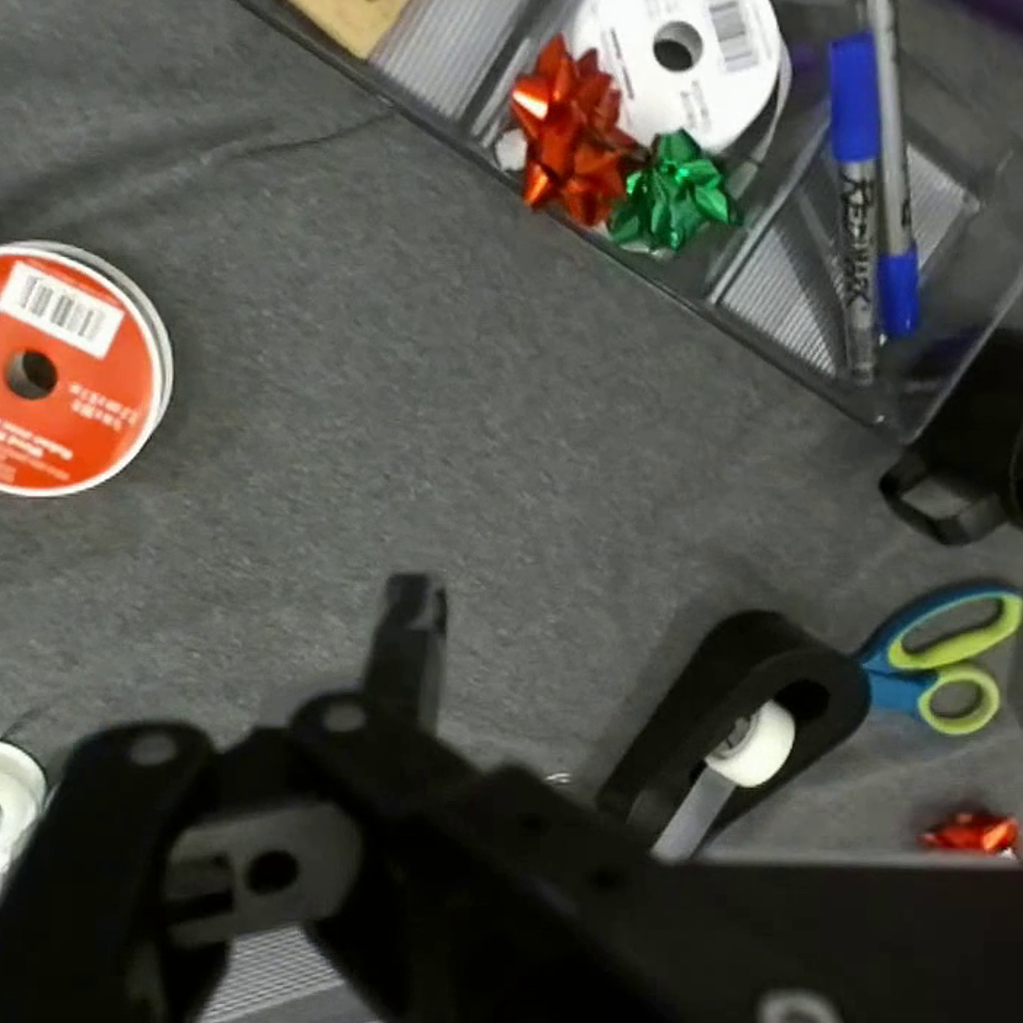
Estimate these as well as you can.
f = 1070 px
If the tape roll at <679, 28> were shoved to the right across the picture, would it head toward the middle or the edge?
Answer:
the edge
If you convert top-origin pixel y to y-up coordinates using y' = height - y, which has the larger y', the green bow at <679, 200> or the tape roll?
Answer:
the tape roll
